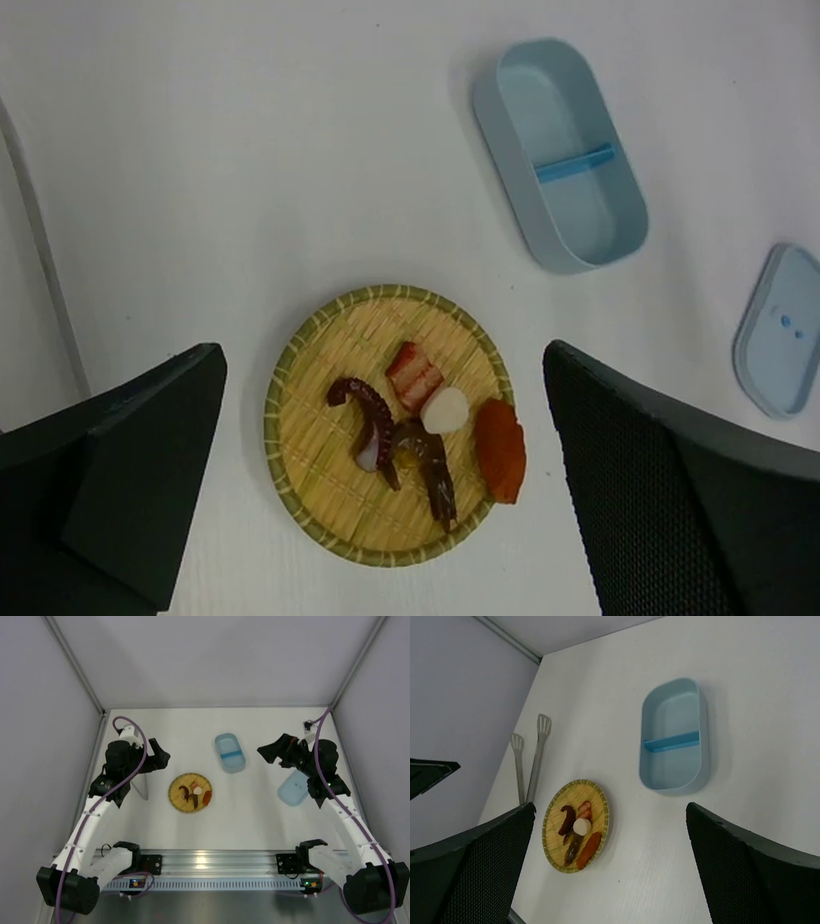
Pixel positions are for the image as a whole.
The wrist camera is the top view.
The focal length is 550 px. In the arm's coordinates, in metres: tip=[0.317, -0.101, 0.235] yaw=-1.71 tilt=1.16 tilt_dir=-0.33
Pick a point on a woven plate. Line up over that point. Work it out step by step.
Woven plate: at (286, 397)
Going straight down, the gripper lands at: (250, 395)
Offset right in the picture ≈ 0.020 m
Offset up in the picture ≈ -0.001 m
Picture right, in the arm's axes = (cos(yaw), sin(yaw)) = (cos(-1.71), sin(-1.71)) = (-0.139, -0.990)
Picture up, in the arm's axes = (-sin(yaw), cos(yaw)) = (0.990, -0.139)
Move = offset right · picture right + offset up · picture up = 0.020 · (-0.139, -0.990) + (-0.001) · (0.990, -0.139) = (-0.004, -0.020) m
Target = tip + move = (0.317, -0.101) + (-0.004, -0.020) = (0.313, -0.121) m
Length of the move = √((-0.004)² + (-0.020)²) = 0.02040 m
Lined up already (within 0.02 m)? 0.02040 ≥ 0.02, so no
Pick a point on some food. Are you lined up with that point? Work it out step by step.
Food: at (430, 422)
Going straight down, the gripper lands at: (250, 395)
Offset right in the picture ≈ 0.112 m
Offset up in the picture ≈ -0.017 m
Picture right, in the arm's axes = (cos(yaw), sin(yaw)) = (cos(-1.71), sin(-1.71)) = (-0.139, -0.990)
Picture up, in the arm's axes = (-sin(yaw), cos(yaw)) = (0.990, -0.139)
Move = offset right · picture right + offset up · picture up = 0.112 · (-0.139, -0.990) + (-0.017) · (0.990, -0.139) = (-0.032, -0.109) m
Target = tip + move = (0.317, -0.101) + (-0.032, -0.109) = (0.285, -0.210) m
Length of the move = √((-0.032)² + (-0.109)²) = 0.114 m
Lined up (within 0.02 m)? 0.114 ≥ 0.02, so no
